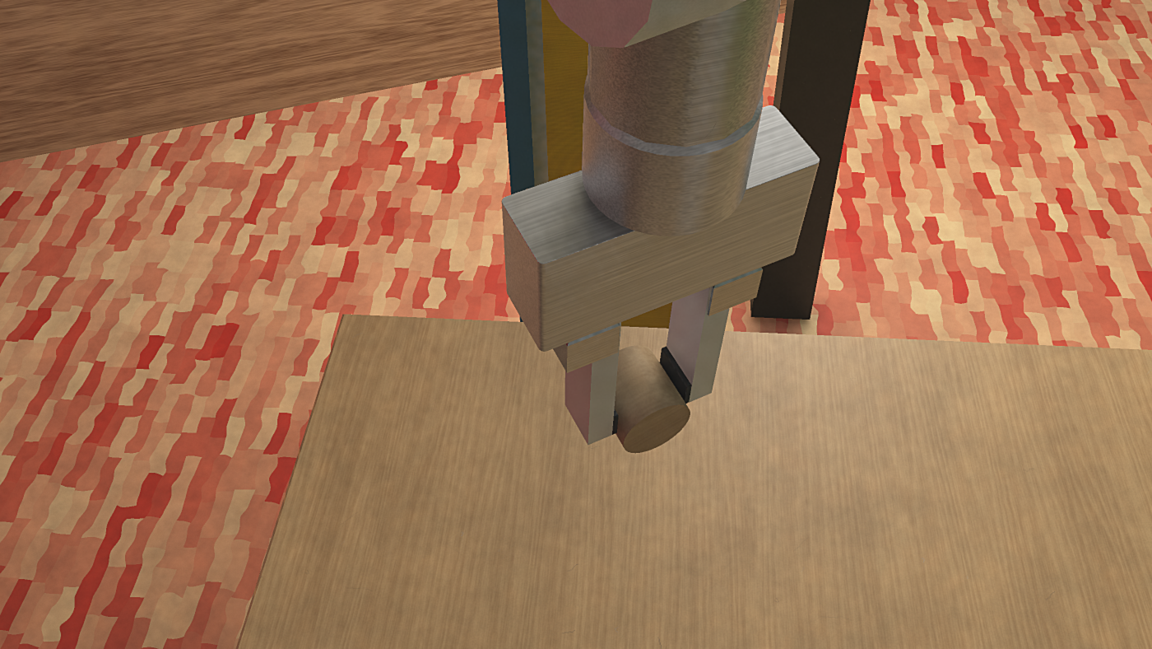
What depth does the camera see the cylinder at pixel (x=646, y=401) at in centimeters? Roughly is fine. Around 46 cm.
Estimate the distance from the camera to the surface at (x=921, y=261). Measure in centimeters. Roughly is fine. Around 210 cm.
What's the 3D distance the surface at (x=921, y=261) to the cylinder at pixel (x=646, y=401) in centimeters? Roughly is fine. Around 176 cm.
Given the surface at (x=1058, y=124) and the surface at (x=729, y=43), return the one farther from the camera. The surface at (x=1058, y=124).
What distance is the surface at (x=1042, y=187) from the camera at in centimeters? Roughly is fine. Around 225 cm.
